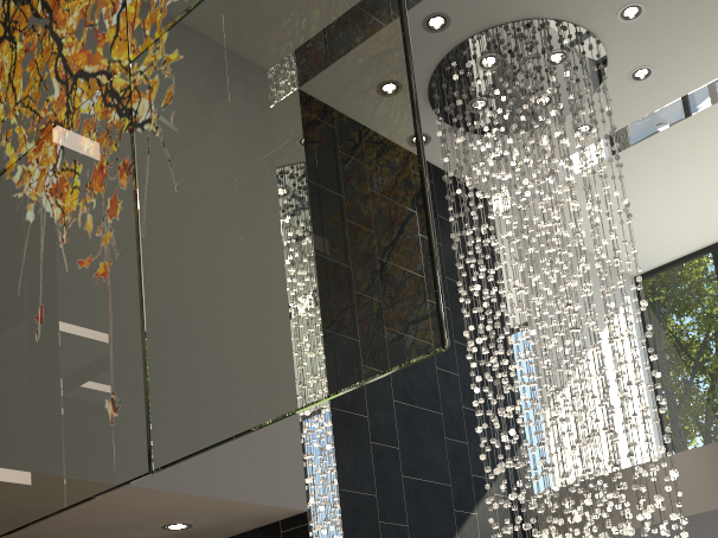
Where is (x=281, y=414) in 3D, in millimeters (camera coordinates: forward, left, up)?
(1069, 82, -151)

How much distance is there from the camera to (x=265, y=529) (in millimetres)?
6374

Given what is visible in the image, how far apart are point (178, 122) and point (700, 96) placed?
25.0 ft

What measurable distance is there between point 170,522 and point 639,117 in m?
4.94

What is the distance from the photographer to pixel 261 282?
1.15 metres

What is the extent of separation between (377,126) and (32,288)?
66cm

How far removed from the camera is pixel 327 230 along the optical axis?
109 cm

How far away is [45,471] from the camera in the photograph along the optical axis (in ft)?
4.48

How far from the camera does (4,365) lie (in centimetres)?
151

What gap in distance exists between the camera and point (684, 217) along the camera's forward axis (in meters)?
10.0

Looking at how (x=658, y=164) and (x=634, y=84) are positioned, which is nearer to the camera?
(x=634, y=84)

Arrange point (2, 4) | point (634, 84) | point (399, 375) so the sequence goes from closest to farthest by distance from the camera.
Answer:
point (2, 4)
point (399, 375)
point (634, 84)

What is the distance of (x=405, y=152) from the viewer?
1.04 metres

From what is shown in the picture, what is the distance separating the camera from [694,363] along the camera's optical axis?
34.0 feet

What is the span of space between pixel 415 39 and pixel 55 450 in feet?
20.9

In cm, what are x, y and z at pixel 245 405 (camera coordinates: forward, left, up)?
(111, 12, -15)

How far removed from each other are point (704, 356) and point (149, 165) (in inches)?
384

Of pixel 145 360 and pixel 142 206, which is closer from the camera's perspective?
pixel 145 360

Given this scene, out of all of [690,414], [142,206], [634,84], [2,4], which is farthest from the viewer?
[690,414]

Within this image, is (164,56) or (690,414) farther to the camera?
(690,414)

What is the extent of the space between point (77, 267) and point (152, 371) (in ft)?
0.83

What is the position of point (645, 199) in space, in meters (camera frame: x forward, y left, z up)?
(9.67, -2.62, 0.61)

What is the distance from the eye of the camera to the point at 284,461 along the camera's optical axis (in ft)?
20.3
